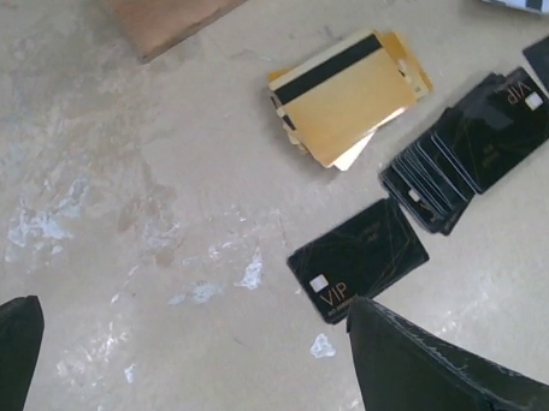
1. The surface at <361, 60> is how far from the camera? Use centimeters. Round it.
37 centimetres
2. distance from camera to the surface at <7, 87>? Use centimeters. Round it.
36 centimetres
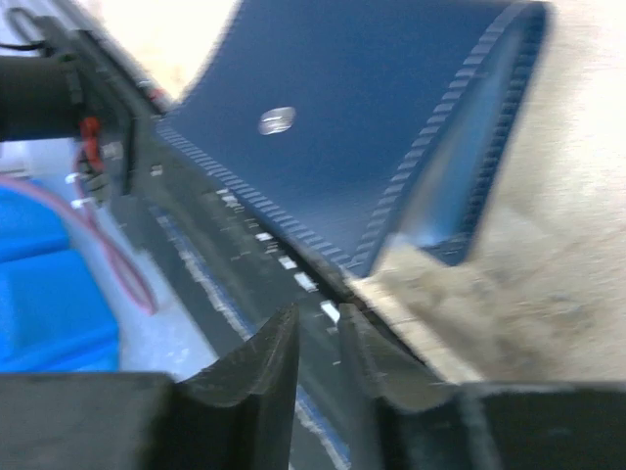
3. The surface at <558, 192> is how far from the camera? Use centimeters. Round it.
11 centimetres
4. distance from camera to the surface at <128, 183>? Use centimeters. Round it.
33 centimetres
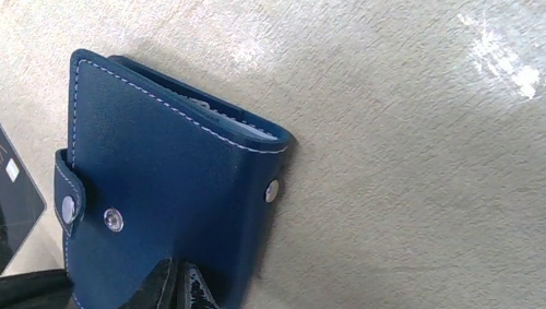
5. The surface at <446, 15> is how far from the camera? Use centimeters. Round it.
11 centimetres
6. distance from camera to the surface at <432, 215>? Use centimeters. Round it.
11 centimetres
